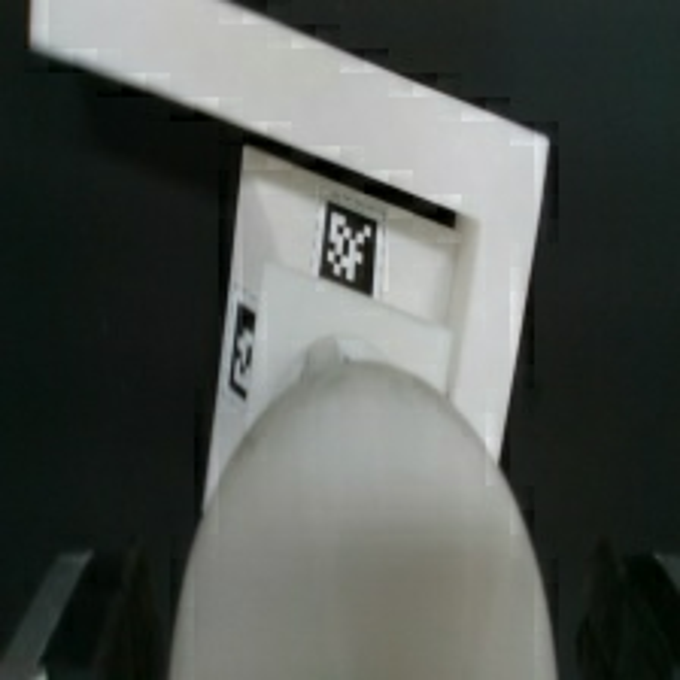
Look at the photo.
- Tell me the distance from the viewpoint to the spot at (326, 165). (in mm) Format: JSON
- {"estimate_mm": 179}
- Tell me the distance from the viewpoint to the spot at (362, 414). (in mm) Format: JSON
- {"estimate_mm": 74}
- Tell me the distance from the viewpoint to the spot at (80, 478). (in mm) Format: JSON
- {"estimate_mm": 197}
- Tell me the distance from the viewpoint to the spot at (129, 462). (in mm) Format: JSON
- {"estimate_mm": 198}
